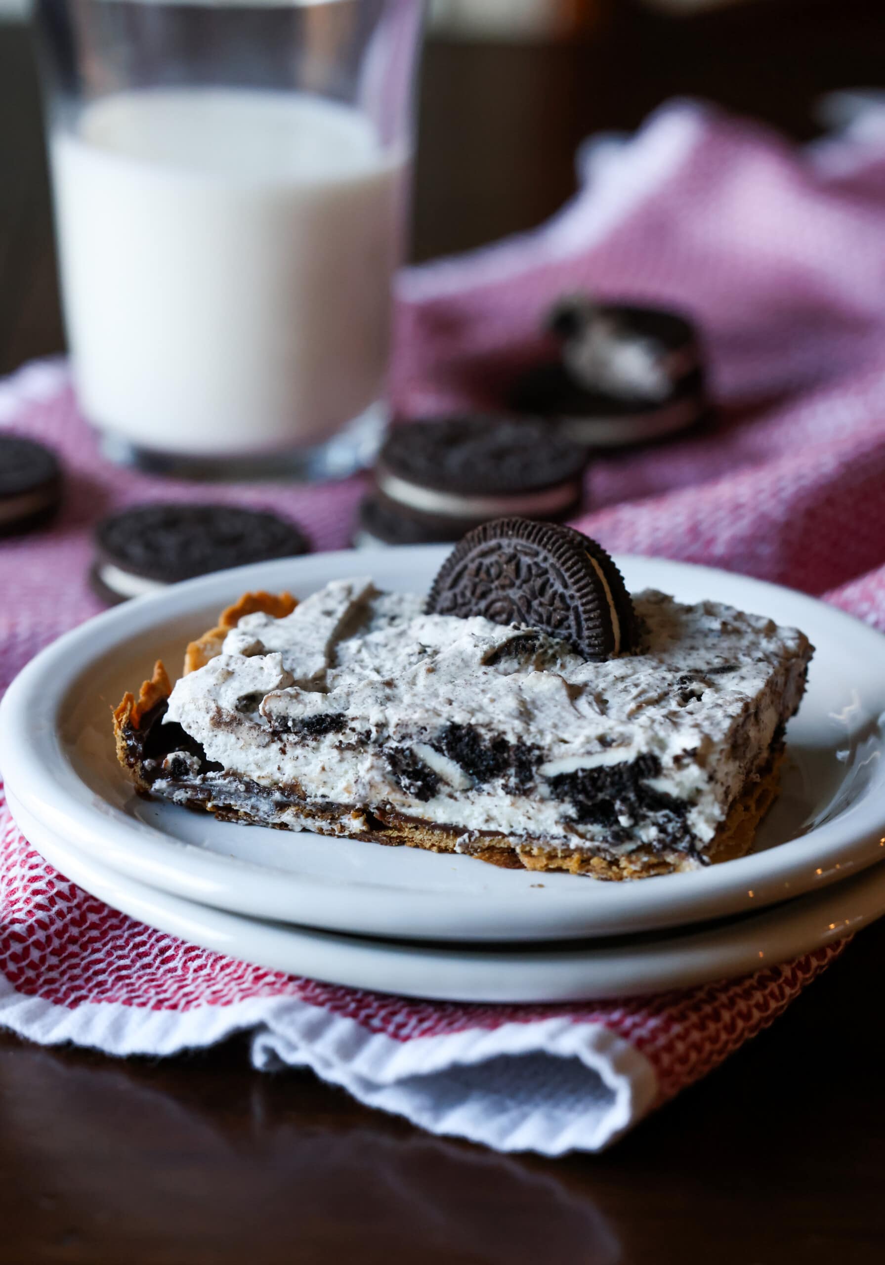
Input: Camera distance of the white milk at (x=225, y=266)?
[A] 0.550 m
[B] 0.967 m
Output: A
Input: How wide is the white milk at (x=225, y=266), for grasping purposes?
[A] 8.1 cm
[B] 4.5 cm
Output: A
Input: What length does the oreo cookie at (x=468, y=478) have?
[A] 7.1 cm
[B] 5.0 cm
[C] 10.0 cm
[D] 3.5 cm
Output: B
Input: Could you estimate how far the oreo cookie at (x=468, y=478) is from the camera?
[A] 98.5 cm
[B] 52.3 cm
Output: B
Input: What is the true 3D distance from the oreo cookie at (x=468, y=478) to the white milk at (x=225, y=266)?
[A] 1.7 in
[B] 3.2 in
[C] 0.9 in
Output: B
